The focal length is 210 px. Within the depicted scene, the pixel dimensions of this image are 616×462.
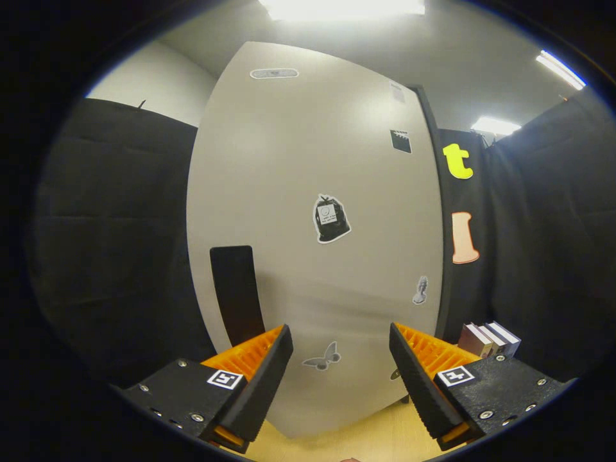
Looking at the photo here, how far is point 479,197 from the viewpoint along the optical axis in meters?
0.880

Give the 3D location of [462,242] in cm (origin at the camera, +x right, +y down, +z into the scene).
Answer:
(79.8, 6.1, 88.3)

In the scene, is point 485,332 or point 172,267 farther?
point 172,267

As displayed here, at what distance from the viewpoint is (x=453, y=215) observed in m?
0.926

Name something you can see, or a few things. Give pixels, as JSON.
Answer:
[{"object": "black vertical handle strip", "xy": [237, 294]}]

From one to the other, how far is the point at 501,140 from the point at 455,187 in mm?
506

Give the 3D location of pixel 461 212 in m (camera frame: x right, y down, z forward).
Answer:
(0.817, -0.125, 0.911)

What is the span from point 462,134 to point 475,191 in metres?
0.494

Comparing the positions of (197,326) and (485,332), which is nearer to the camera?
(485,332)

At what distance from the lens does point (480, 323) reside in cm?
74.5

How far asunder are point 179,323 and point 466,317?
1497mm

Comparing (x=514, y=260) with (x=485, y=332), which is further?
(x=514, y=260)

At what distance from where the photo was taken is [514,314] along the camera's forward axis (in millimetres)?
553

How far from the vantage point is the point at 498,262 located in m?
0.739

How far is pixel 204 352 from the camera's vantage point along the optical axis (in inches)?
32.91

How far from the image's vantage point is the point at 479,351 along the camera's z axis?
0.315 m

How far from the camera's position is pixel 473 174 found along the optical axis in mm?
910

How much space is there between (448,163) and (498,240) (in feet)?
1.921
